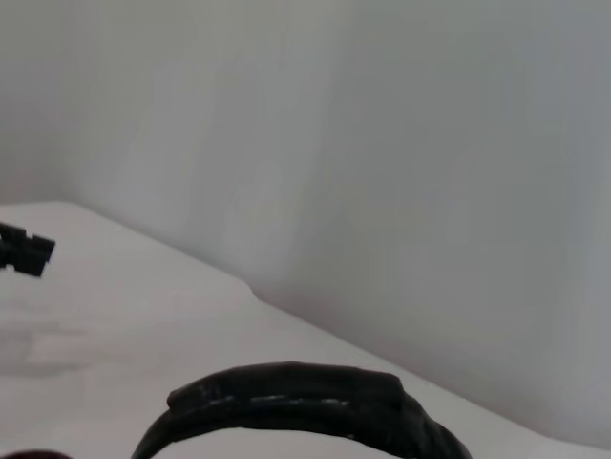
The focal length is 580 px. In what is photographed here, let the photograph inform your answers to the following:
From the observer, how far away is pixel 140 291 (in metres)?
0.641

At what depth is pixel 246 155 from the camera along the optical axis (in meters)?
0.699

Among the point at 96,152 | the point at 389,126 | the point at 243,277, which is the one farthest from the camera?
the point at 96,152

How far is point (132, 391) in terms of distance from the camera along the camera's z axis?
1.470 ft

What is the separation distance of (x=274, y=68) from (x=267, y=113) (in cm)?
5.0

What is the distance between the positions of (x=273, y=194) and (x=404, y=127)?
19.0cm

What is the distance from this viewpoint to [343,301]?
2.054ft

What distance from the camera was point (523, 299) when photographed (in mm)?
499

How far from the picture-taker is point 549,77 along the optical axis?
0.464 m

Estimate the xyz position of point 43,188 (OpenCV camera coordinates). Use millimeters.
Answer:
(-473, -74, 1027)

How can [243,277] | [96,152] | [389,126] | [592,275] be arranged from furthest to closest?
[96,152] > [243,277] > [389,126] > [592,275]

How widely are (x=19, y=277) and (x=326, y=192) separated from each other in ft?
1.126

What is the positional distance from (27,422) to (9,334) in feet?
0.460

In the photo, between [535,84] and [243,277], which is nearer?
[535,84]

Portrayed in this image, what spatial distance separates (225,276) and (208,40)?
0.964ft

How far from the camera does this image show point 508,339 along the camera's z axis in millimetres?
512

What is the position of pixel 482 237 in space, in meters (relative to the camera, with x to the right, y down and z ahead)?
(0.152, 0.006, 0.517)

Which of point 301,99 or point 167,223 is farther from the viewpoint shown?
point 167,223

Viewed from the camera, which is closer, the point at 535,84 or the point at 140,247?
the point at 535,84

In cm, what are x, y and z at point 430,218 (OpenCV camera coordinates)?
(11.2, -1.2, 54.8)

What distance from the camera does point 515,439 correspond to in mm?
463

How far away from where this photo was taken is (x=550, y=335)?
48.6 centimetres

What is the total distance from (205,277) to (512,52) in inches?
16.79
